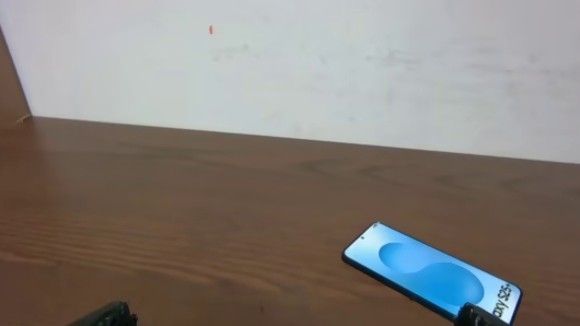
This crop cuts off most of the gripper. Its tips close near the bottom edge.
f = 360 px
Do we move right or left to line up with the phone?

right

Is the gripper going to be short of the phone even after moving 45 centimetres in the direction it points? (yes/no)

No

